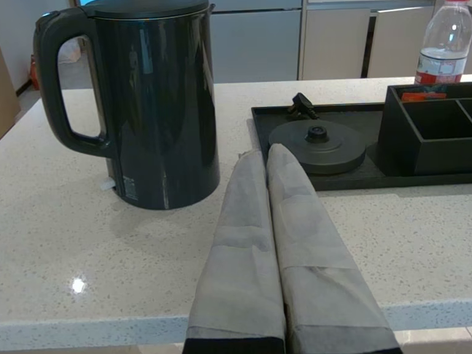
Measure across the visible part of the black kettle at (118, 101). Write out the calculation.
Real span ≈ 18.0 cm
Opposite edges: (44, 105), (213, 98)
Span in pixels = sqrt((213 - 44)^2 + (105 - 98)^2) = 169 px
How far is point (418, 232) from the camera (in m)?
0.456
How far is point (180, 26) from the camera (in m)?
0.397
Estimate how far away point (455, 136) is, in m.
0.562
